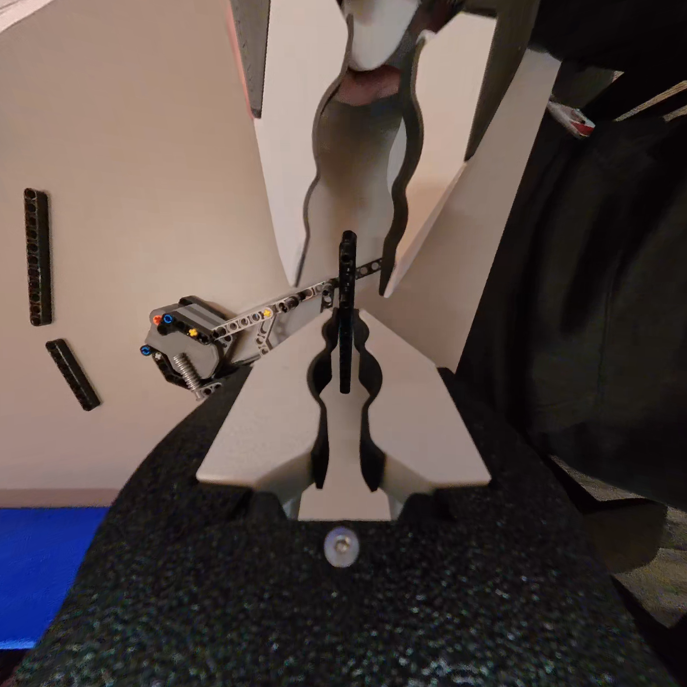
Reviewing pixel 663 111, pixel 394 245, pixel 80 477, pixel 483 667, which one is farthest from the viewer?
pixel 663 111

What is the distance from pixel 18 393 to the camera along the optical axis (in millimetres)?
216

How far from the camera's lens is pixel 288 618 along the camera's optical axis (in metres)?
0.04

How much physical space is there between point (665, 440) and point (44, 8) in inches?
19.42

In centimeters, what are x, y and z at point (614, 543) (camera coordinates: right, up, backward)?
(32.4, -23.9, -35.5)

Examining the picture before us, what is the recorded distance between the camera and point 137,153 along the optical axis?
19.1cm

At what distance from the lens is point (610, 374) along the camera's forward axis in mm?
239

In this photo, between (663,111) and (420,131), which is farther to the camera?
(663,111)

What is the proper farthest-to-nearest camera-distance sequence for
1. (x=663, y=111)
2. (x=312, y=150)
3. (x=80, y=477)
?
(x=663, y=111) → (x=80, y=477) → (x=312, y=150)

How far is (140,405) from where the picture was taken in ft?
0.75

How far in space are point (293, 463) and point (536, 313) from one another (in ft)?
0.90

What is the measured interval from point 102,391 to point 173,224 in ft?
0.44

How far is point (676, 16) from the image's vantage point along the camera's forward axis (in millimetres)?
176

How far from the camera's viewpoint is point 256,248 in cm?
21.3

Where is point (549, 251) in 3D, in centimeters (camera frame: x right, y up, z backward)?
(17.9, 8.1, -25.8)

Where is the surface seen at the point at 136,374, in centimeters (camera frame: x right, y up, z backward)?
(-15.6, -2.3, -22.3)

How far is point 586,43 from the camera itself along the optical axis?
19.4 cm

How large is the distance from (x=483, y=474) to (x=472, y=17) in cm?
13.9

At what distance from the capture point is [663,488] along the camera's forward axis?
0.769 ft

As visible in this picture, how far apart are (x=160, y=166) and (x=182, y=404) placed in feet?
0.55

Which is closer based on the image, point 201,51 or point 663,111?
point 201,51

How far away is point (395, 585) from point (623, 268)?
0.928ft

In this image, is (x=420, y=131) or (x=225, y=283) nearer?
(x=420, y=131)
